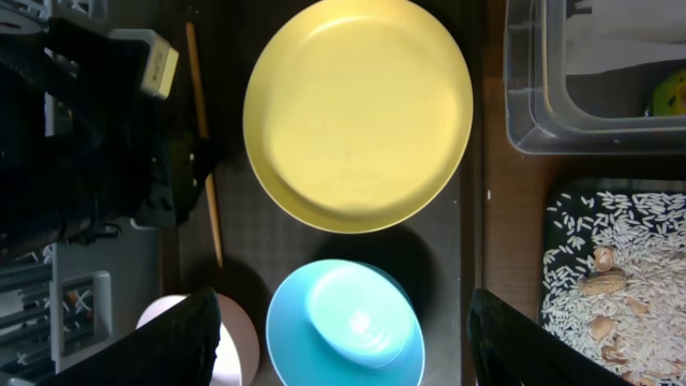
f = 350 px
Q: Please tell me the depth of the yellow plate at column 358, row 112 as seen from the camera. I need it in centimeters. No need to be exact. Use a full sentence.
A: Judging by eye, the yellow plate is 28 cm from the camera.
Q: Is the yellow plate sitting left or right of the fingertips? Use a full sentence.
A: The yellow plate is positioned to the gripper's right.
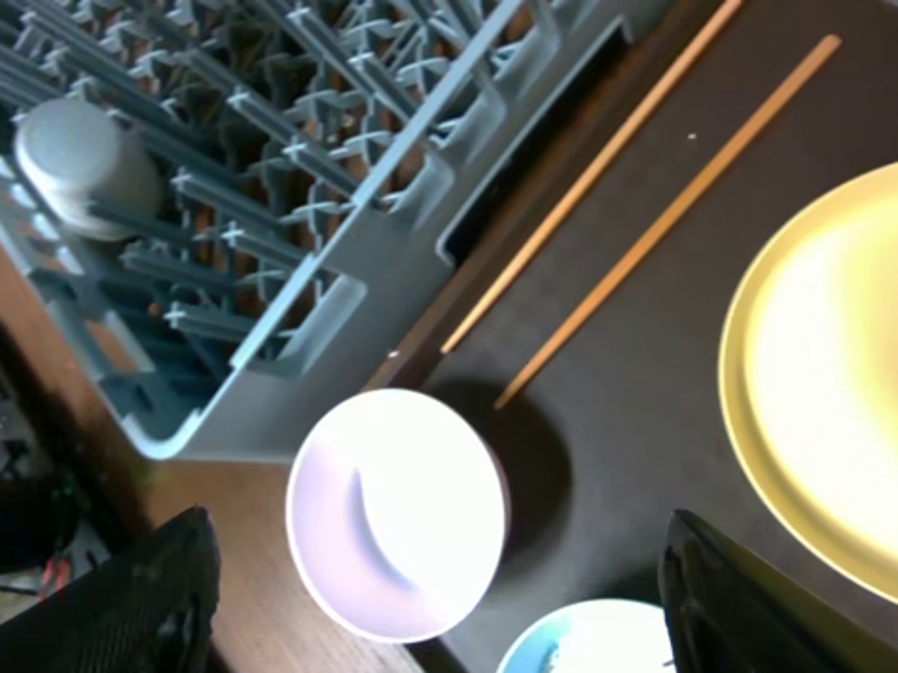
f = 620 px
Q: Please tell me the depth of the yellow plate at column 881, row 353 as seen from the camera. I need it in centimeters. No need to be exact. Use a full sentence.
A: Judging by eye, the yellow plate is 26 cm from the camera.
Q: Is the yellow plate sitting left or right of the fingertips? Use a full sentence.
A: The yellow plate is positioned to the gripper's right.
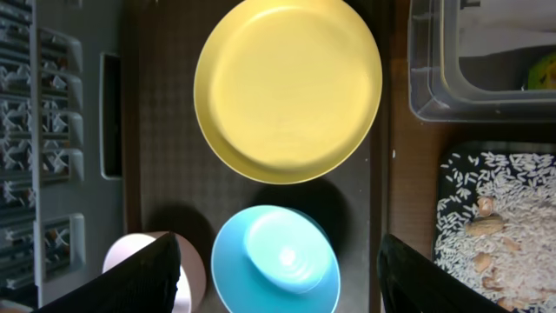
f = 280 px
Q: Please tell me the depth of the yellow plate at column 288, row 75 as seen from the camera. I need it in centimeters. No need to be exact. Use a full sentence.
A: Judging by eye, the yellow plate is 28 cm from the camera.
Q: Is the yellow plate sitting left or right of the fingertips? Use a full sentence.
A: The yellow plate is positioned to the gripper's right.
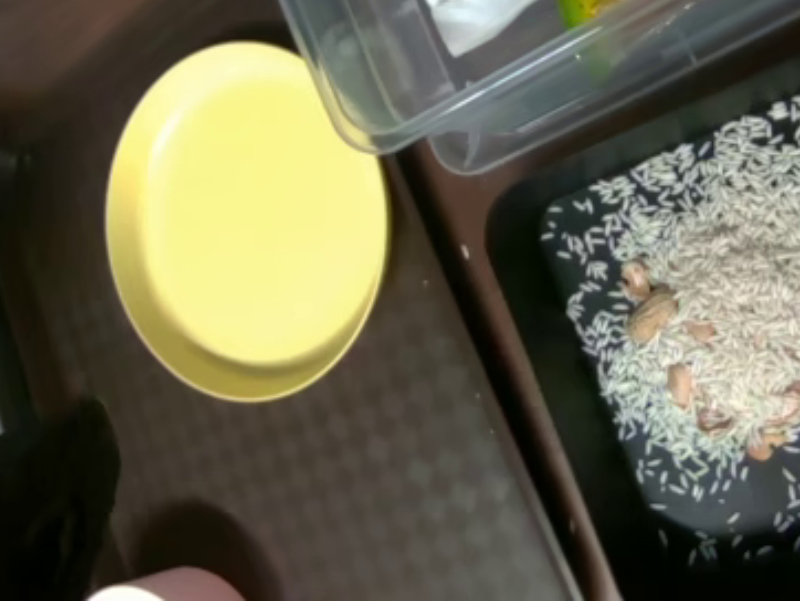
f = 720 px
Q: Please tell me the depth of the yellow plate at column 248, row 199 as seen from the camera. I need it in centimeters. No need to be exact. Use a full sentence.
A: Judging by eye, the yellow plate is 39 cm from the camera.
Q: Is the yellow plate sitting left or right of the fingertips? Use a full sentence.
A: The yellow plate is positioned to the gripper's left.
